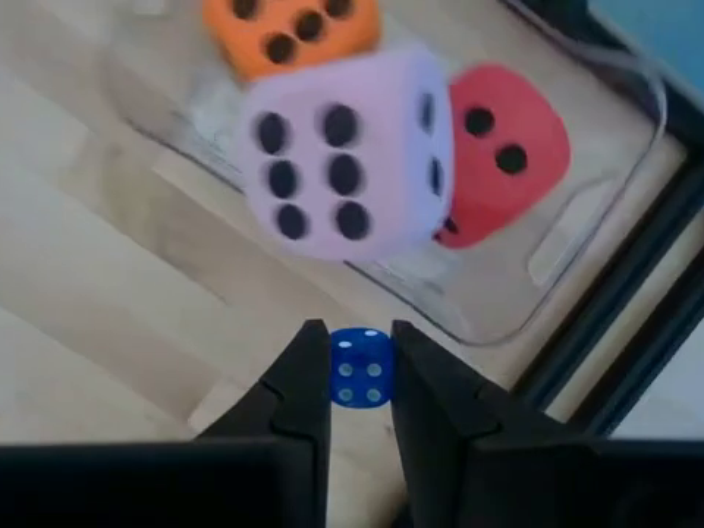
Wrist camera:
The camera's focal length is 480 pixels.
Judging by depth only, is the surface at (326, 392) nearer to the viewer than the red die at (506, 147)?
Yes.
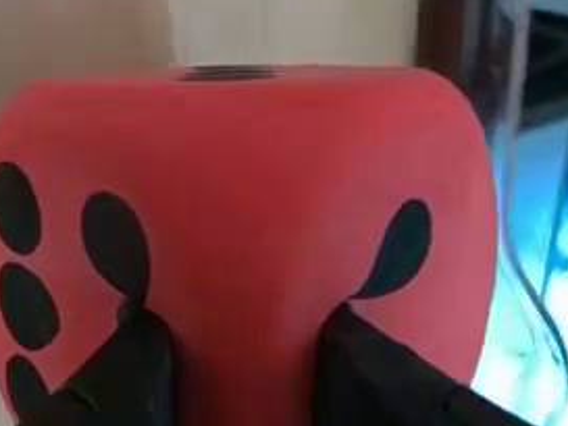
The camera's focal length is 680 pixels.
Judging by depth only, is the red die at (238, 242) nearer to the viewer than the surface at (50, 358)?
Yes.
